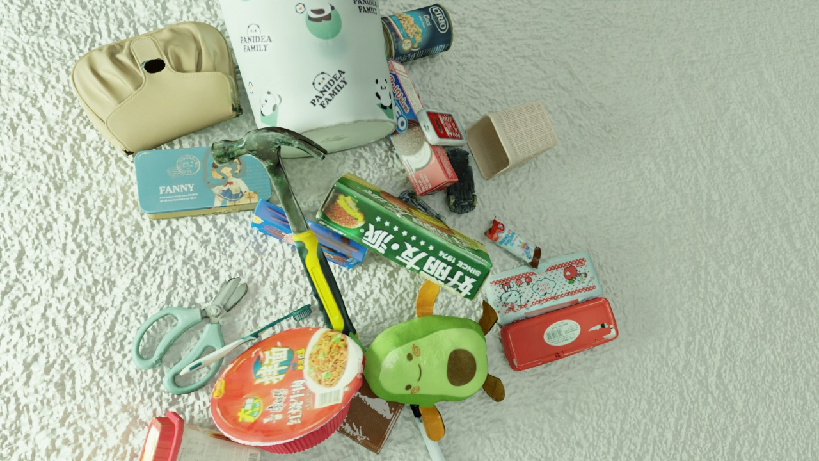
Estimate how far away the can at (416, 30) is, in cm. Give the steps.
Edges: (385, 41), (452, 25)
Actual size across the line of sight ≈ 10.9 cm
Size in pixels = √((452 - 385)² + (41 - 25)²) = 69 px
Focal length ≈ 590 px
Distance = focal length × actual size / size in pixels = 590 × 10.9 / 69 = 93.2 cm
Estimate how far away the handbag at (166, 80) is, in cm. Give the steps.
Edges: (85, 111), (233, 61)
Actual size across the line of sight ≈ 20.9 cm
Size in pixels = √((233 - 85)² + (111 - 61)²) = 156 px
Distance = focal length × actual size / size in pixels = 590 × 20.9 / 156 = 79.0 cm
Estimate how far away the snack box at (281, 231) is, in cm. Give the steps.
Edges: (254, 211), (364, 259)
Actual size across the line of sight ≈ 16.5 cm
Size in pixels = √((364 - 254)² + (259 - 211)²) = 120 px
Distance = focal length × actual size / size in pixels = 590 × 16.5 / 120 = 81.1 cm
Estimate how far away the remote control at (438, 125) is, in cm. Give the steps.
Edges: (416, 113), (466, 142)
Actual size across the line of sight ≈ 8.9 cm
Size in pixels = √((466 - 416)² + (142 - 113)²) = 58 px
Distance = focal length × actual size / size in pixels = 590 × 8.9 / 58 = 90.5 cm
